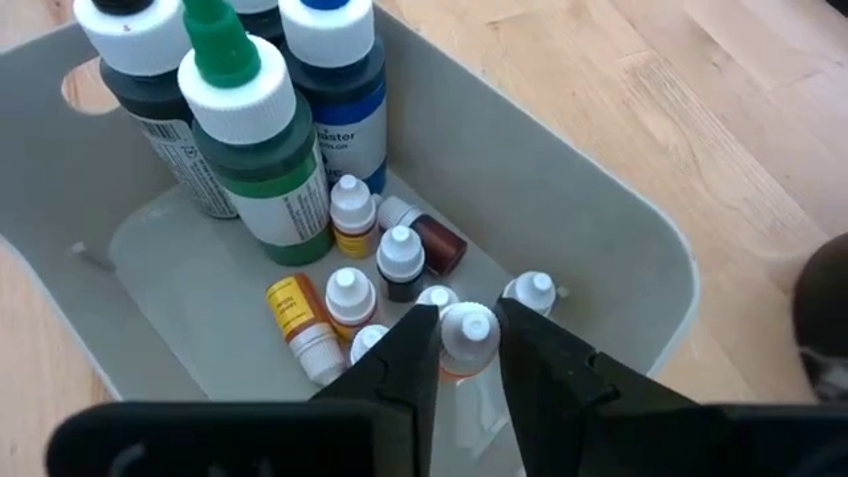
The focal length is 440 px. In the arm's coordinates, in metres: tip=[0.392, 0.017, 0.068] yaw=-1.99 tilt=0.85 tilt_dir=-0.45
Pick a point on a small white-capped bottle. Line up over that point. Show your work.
Small white-capped bottle: at (467, 330)
Going straight down, the gripper lands at: (468, 311)
Gap right in the picture ≈ -0.002 m
Gap up in the picture ≈ -0.008 m
Picture right, in the arm's axes = (cos(yaw), sin(yaw)) = (cos(-1.99), sin(-1.99)) = (-0.407, -0.913)
Picture up, in the arm's axes = (-sin(yaw), cos(yaw)) = (0.913, -0.407)
Move = gap right · picture right + gap up · picture up = -0.002 · (-0.407, -0.913) + (-0.008) · (0.913, -0.407) = (-0.006, 0.005) m
Goal = tip + move = (0.392, 0.017) + (-0.006, 0.005) = (0.386, 0.022) m
Length of the move = √((-0.006)² + 0.005²) = 0.008 m
Lined up before the move (within 0.02 m)? 0.008 < 0.02, so yes
